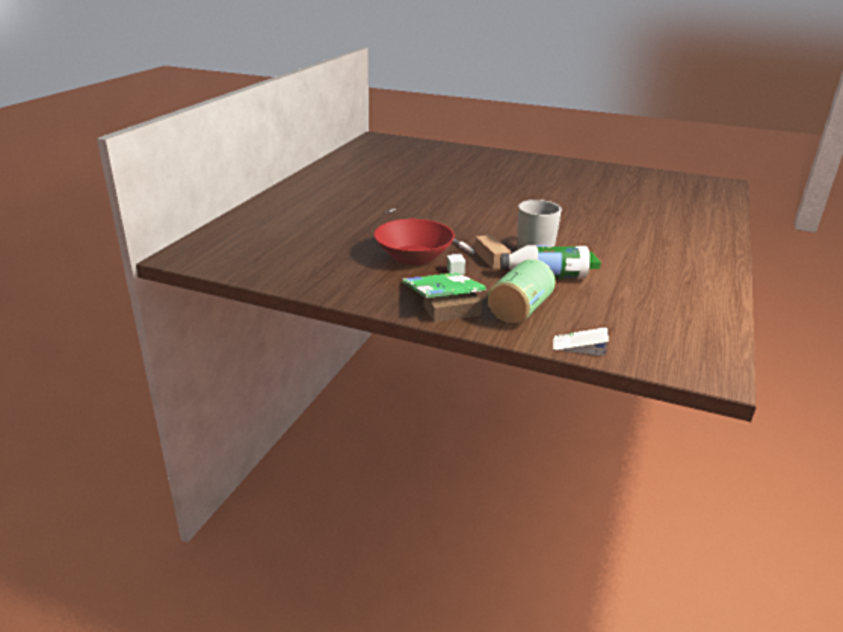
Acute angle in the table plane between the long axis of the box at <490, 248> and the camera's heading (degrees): 22
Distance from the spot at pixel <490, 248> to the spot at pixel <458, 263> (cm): 7.8
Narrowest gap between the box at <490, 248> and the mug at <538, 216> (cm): 2.9
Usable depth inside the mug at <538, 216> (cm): 10.1
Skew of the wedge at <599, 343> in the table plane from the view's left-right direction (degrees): 10
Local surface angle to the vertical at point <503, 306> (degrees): 0
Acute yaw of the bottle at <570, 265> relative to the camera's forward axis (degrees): 89
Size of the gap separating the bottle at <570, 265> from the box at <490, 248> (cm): 1.5
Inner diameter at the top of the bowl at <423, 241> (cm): 14.8
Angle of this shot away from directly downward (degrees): 60
